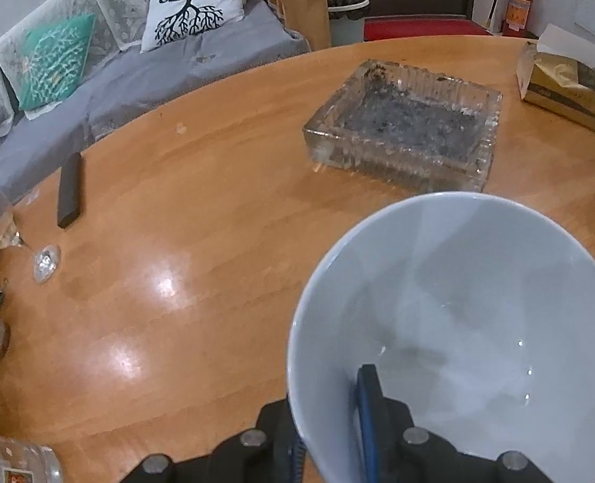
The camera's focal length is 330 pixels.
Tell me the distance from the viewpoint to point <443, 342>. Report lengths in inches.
~5.2 inches.

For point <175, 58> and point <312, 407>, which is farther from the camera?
Point <175, 58>.

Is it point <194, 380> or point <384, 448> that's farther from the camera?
Point <194, 380>.

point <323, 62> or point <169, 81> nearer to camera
Point <323, 62>.

